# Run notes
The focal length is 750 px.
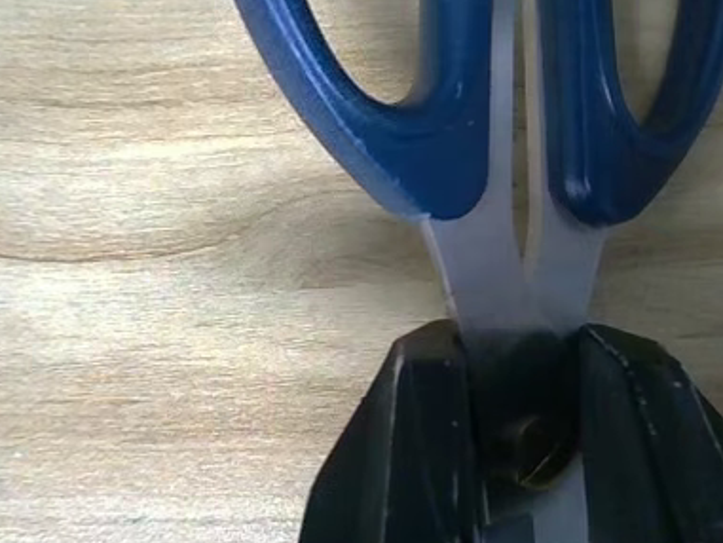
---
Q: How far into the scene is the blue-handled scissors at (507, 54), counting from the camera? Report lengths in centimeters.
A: About 9.2 cm
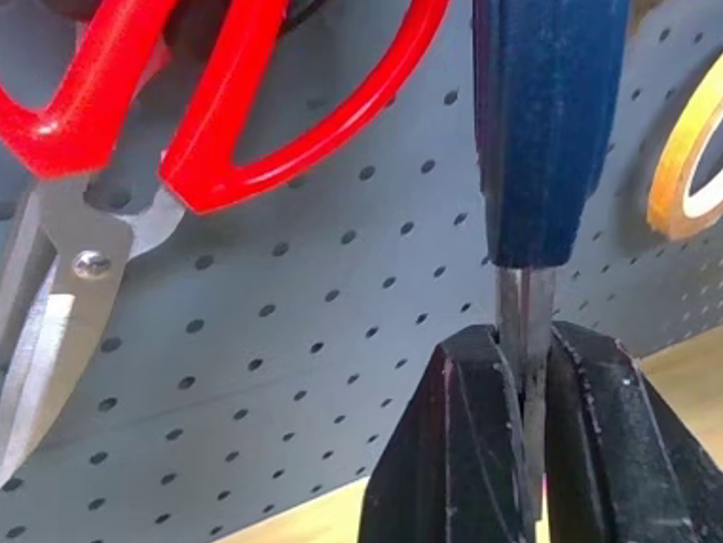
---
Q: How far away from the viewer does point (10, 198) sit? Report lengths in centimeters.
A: About 18.0 cm
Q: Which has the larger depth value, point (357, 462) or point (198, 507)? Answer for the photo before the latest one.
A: Point (198, 507)
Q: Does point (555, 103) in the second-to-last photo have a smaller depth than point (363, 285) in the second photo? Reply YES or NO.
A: YES
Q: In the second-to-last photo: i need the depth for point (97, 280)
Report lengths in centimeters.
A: About 12.1 cm
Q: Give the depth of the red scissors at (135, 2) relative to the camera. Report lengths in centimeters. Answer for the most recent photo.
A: About 12.1 cm
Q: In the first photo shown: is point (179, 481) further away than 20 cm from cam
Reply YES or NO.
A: NO
